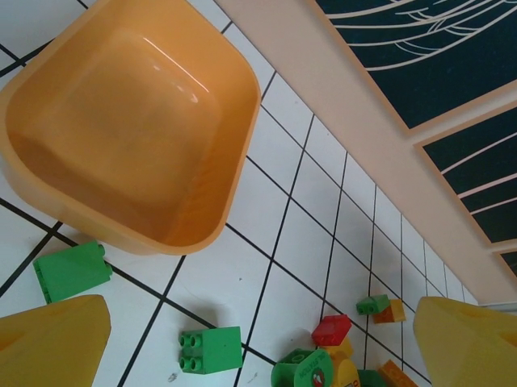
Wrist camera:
Which side of the photo is the green plastic brick @ [372, 305] on, left or right? right
Suppose a cable pulls the green plastic brick @ [372, 305] and the green lego brick @ [211, 351] toward the lens at the same speed. Does the green lego brick @ [211, 351] arrive first? yes
Is the green plastic brick @ [372, 305] neither left of the centre nor in the exact middle of the photo? yes
Which side edge of the image is the orange container @ [128, 120] not close to, right or left? right
